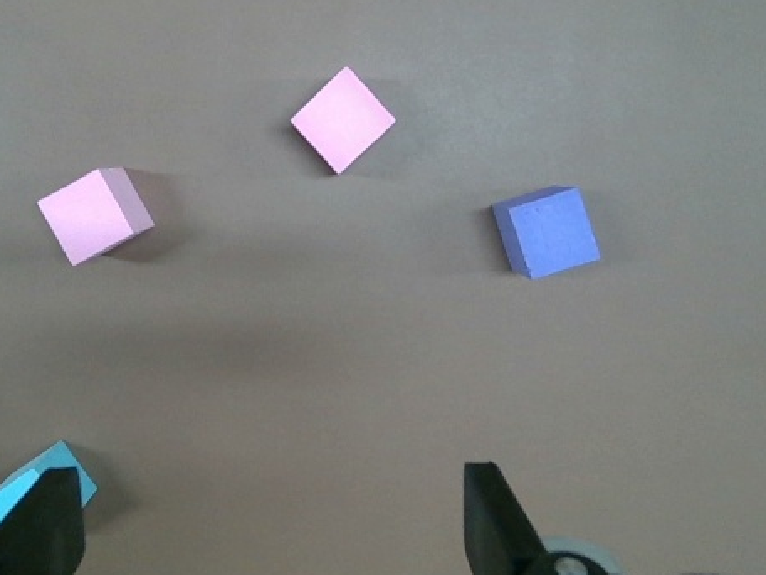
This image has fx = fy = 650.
### If the two objects switched spots, which would shift right in the camera's view, the pink blocks or the purple block at (548, 231)?
the pink blocks

### Is the list [the pink blocks, the purple block at (548, 231)] already sorted by image x from smallest to largest, with x growing rightward?
yes

